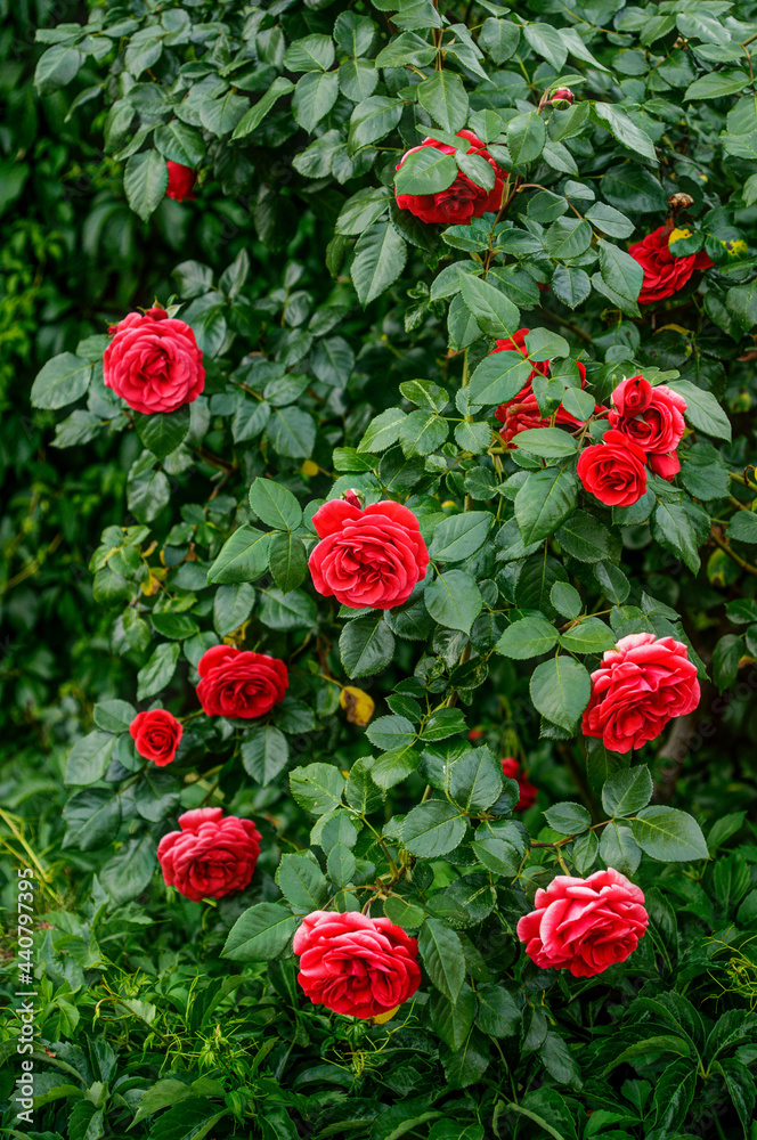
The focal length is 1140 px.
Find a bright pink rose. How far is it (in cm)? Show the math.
Pixel: (584, 923)
Opposite edges: (526, 944), (643, 903)
Size in the image = √((643 - 526)² + (944 - 903)²) = 124 px
Physical size ≈ 7.6 cm
Distance = focal length · physical size / size in the image = 1140 · 7.6 / 124 = 69.9 cm
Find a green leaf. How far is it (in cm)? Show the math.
Pixel: (377, 261)
Opposite edges: (363, 306), (390, 222)
Size in the image = √((390 - 363)² + (306 - 222)²) = 88 px
Physical size ≈ 6.3 cm
Distance = focal length · physical size / size in the image = 1140 · 6.3 / 88 = 81.6 cm
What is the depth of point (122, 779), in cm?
96.9
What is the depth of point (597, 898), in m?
0.684
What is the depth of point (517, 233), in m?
0.791
